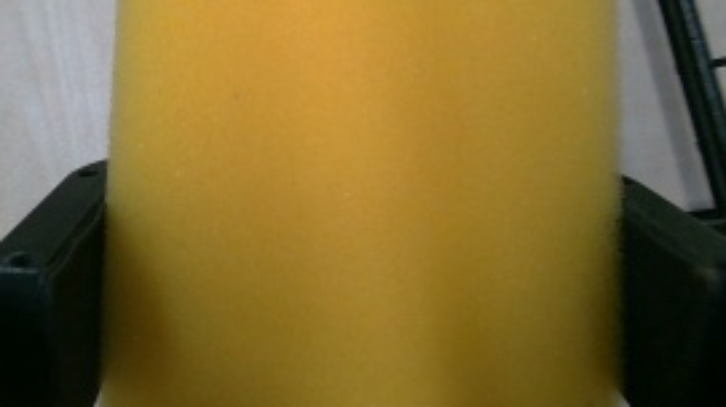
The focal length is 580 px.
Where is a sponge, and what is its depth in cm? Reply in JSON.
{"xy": [363, 148], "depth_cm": 6.4}
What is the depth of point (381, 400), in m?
0.063
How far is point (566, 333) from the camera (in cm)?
6.6
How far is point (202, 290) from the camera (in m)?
0.066
